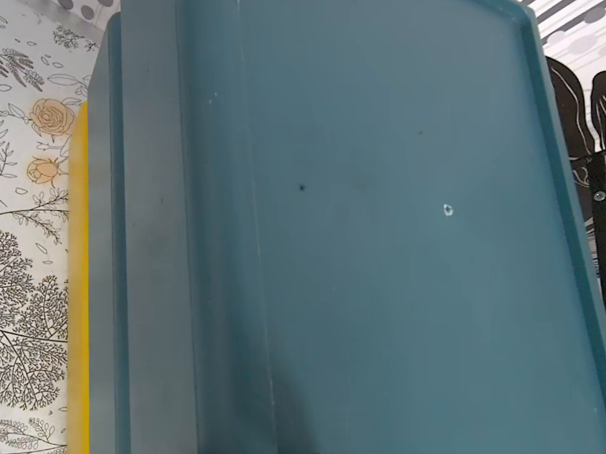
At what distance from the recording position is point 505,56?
0.691ft

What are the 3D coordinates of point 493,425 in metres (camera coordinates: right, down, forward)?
(0.061, 0.062, 0.148)

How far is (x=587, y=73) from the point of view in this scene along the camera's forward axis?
0.375m

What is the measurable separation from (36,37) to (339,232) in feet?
0.952

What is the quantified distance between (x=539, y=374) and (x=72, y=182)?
27.4 cm

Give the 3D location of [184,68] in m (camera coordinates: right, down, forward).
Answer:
(-0.029, -0.036, 0.100)

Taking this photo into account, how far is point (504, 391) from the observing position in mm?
155

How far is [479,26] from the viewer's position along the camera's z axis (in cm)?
20.2

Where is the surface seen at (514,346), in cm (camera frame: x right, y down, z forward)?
(7.5, 4.1, 16.5)

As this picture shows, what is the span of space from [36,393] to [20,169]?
13.8 centimetres

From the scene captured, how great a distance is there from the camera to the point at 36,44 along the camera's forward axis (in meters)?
0.281

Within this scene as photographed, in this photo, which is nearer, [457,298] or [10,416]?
[457,298]

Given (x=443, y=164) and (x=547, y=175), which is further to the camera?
(x=547, y=175)

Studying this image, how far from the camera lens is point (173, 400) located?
0.093 meters

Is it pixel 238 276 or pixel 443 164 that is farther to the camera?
pixel 443 164

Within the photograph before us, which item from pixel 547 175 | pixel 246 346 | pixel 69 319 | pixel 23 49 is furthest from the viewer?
pixel 23 49

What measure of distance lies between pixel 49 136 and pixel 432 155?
25.4 cm

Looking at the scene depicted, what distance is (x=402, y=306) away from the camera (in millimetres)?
134

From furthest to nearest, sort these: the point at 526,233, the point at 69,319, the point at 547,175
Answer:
the point at 69,319
the point at 547,175
the point at 526,233

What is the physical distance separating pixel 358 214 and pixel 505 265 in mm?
75

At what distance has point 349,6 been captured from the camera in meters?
0.151

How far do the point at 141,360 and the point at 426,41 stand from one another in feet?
0.502

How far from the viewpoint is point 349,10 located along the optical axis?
0.495 ft
